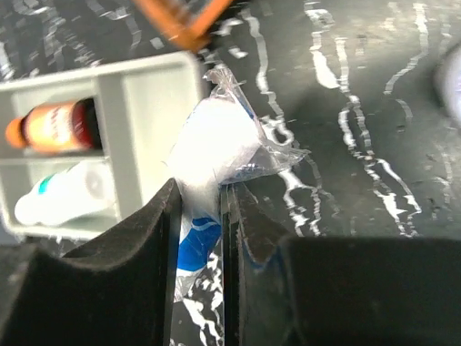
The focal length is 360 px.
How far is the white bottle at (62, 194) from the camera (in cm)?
31.6
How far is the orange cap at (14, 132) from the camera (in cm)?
32.0
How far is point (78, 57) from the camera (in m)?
0.32
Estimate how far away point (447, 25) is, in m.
0.21
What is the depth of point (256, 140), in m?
0.12
